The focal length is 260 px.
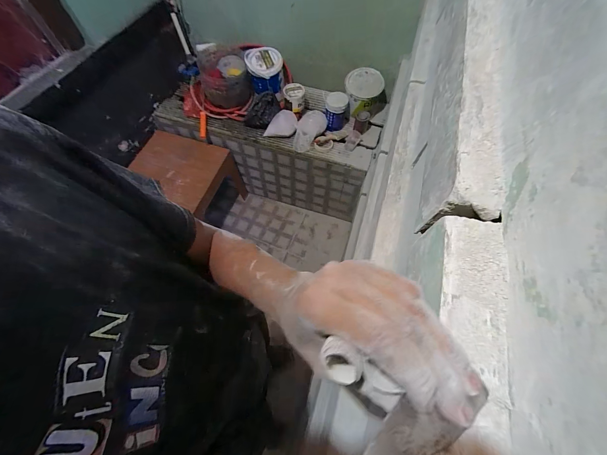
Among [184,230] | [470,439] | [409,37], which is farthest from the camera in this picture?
[409,37]

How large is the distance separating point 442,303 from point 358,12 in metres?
1.469

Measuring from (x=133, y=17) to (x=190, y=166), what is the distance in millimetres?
680

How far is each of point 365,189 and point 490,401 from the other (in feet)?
3.632

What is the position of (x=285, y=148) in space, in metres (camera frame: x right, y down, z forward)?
(-0.091, -0.400, 1.302)

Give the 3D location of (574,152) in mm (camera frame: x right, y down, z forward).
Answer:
(166, -46, 158)

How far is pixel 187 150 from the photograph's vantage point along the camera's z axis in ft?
4.508

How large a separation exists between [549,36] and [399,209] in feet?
1.079

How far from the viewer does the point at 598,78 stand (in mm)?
156

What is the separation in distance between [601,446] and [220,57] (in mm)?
1566

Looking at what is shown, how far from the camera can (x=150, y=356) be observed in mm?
228

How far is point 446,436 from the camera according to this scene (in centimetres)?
13.2

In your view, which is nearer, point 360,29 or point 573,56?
point 573,56

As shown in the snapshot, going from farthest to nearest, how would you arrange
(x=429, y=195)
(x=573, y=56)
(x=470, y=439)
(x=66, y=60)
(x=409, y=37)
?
(x=409, y=37) > (x=66, y=60) > (x=429, y=195) > (x=573, y=56) > (x=470, y=439)

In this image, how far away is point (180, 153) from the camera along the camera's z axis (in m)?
1.369

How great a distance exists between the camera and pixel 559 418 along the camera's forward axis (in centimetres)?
12.3

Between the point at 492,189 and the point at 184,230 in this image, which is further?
the point at 184,230

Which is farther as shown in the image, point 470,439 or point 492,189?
point 492,189

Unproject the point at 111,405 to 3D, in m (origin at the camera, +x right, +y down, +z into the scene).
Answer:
(-0.139, 0.129, 0.187)

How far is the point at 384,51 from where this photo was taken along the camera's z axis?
4.396 ft

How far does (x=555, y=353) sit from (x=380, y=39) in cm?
155.5

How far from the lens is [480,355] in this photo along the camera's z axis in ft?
0.532

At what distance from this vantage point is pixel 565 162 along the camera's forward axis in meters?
0.163
